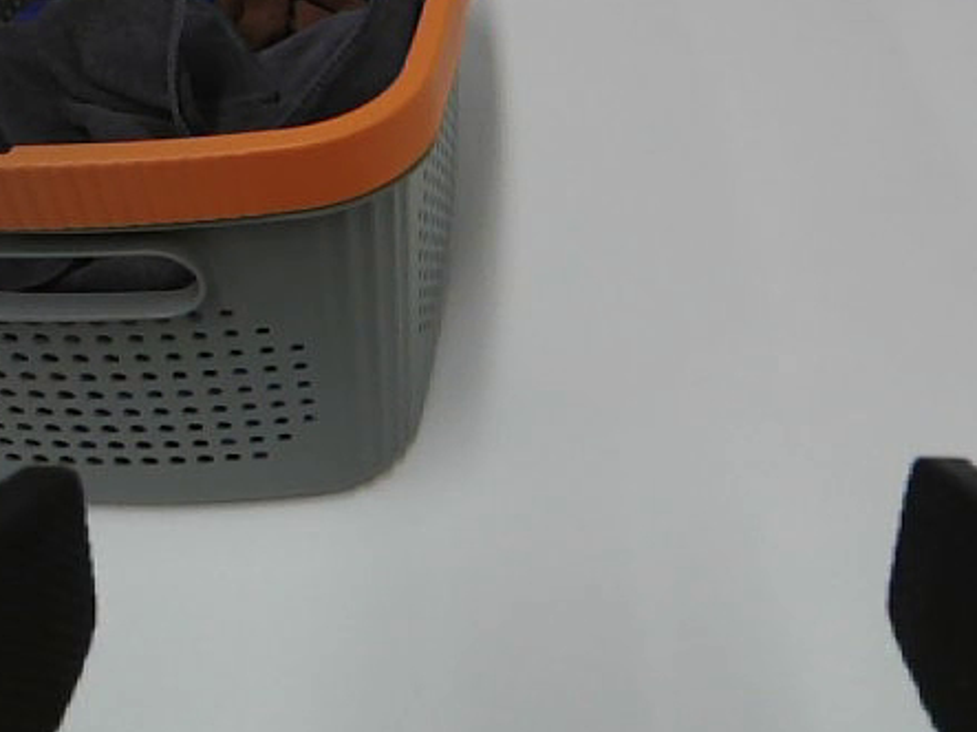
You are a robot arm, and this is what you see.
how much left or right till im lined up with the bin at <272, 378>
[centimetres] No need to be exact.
left by 7
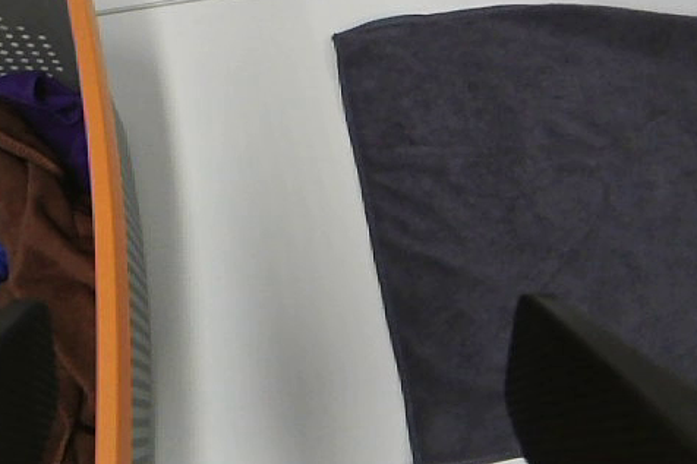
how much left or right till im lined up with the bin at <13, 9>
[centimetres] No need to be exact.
left by 15
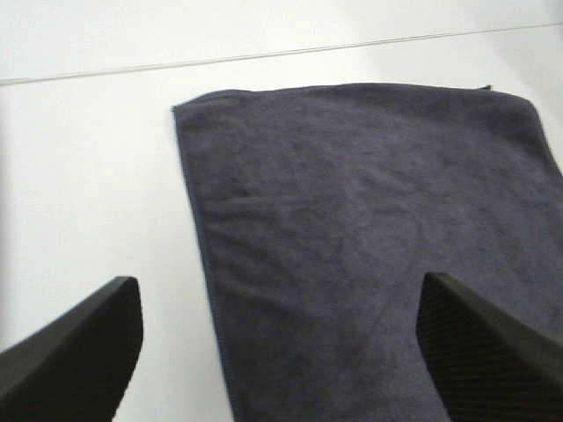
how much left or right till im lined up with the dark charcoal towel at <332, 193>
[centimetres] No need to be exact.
right by 5
